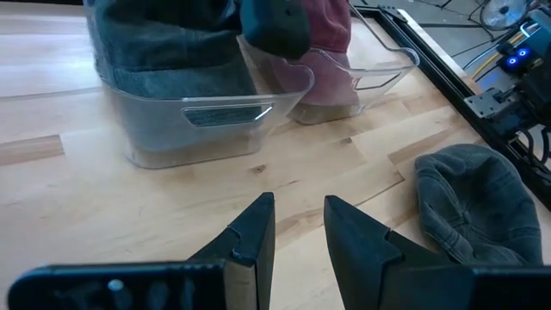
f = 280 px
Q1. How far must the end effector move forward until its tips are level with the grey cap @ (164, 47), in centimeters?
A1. approx. 19 centimeters

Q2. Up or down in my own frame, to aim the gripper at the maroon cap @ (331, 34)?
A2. up

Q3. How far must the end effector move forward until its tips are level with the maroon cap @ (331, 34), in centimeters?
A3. approx. 29 centimeters

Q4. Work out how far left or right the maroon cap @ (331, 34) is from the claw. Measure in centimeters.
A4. right: 6 centimeters

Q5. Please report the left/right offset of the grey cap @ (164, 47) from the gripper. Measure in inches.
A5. left: 5 inches

